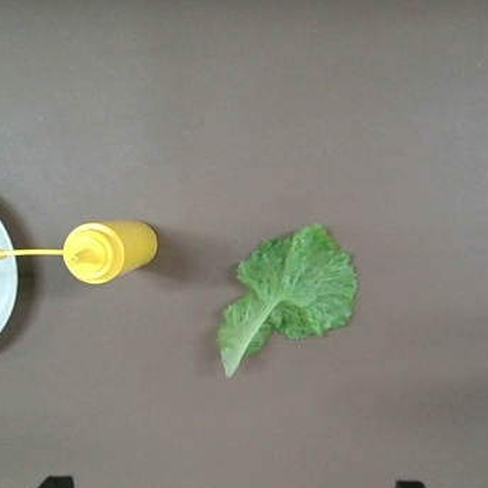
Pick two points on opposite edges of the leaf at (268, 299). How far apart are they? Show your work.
Actual span ≈ 14.1 cm
Endpoints: (223, 319), (350, 264)
Apparent span = √((350 - 223)² + (319 - 264)²) = 138 px
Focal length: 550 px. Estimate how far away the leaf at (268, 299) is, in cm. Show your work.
Distance from the camera = focal length · actual span / apparent span = 550 · 14.1 / 138 = 56.2 cm
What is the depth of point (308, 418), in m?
0.591
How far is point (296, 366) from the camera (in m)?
0.583
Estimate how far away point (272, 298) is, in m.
0.549
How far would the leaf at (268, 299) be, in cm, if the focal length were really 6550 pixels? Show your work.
Distance from the camera = focal length · actual span / apparent span = 6550 · 14.1 / 138 = 669.2 cm
